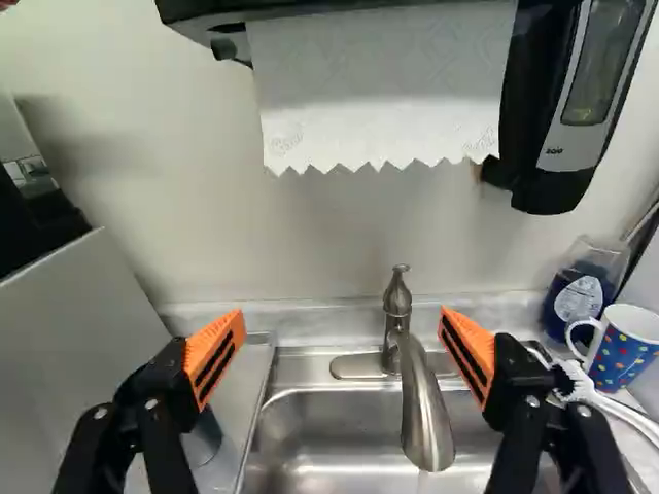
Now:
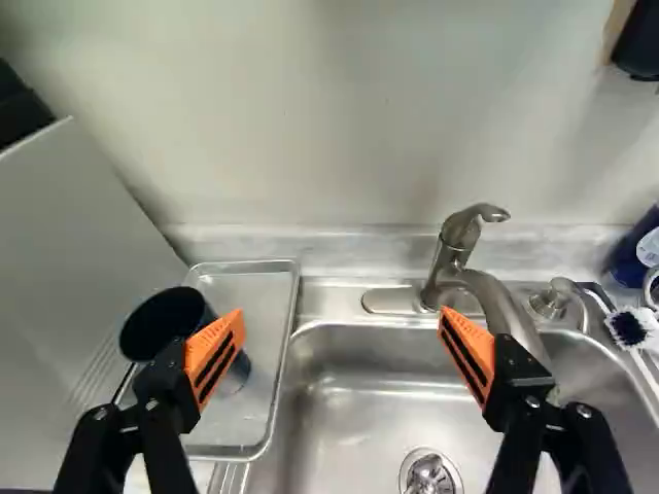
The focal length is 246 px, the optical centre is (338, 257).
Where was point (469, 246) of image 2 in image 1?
[403, 311]
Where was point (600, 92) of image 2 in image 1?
[482, 198]
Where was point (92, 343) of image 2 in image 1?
[82, 411]
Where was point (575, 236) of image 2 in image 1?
[504, 300]
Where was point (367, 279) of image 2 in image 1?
[335, 347]
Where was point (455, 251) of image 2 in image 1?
[395, 317]
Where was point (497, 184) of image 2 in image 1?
[430, 263]
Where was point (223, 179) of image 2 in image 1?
[215, 266]
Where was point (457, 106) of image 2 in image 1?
[385, 212]
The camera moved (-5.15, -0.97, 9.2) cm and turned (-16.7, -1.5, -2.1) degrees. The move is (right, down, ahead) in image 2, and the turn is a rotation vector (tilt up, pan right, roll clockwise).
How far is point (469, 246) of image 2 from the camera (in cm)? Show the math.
In image 1: (403, 311)
Lens distortion: small
With the camera's turn undone = (403, 311) rotated by (16.7, 1.5, 2.1) degrees = (408, 241)
Disparity in x = 408 - 469 = -61 px
Pixels from centre = 408 - 338 = 70 px
Depth = (focal length * move right - pixels from centre * move ahead) / disparity = (246 * (-5.15) - 70 * 9.2) / (-61) = (-1266.9 - 644) / (-61) = -1910.9 / (-61) = 31.3 cm
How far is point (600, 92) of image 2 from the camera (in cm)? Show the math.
In image 1: (482, 198)
Lens distortion: too large to triangulate
Depth: about 28.6 cm
